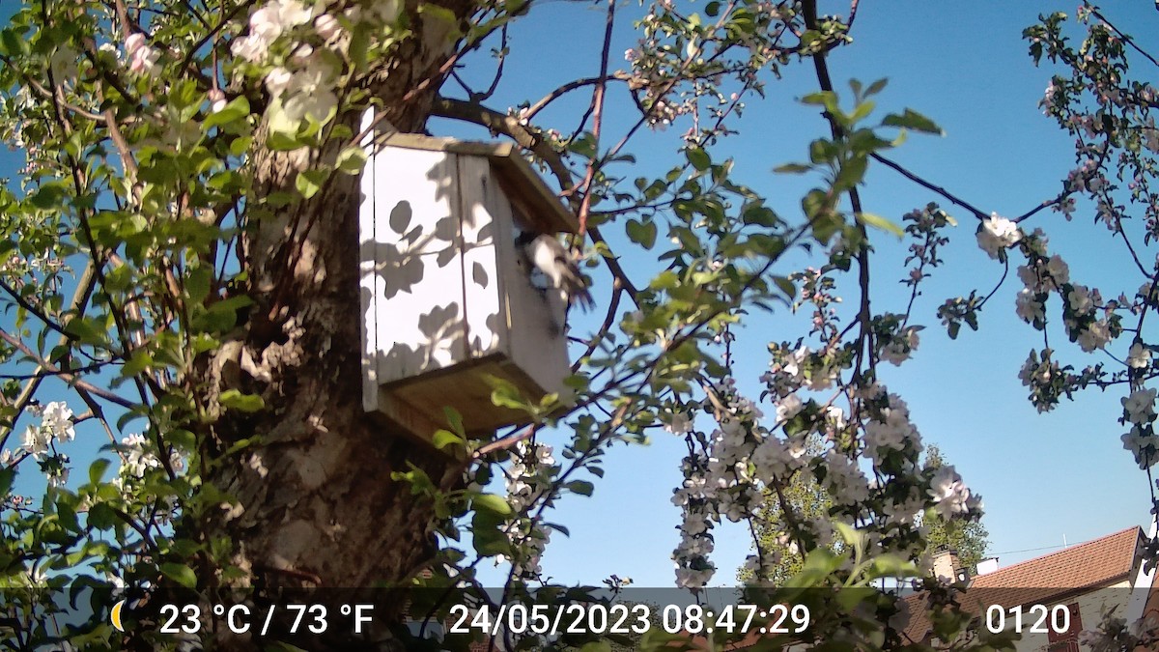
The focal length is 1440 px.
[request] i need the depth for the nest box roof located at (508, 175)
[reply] Roughly 1.34 m
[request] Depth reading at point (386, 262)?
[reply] Roughly 1.29 m
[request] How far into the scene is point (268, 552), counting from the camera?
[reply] Roughly 1.20 m
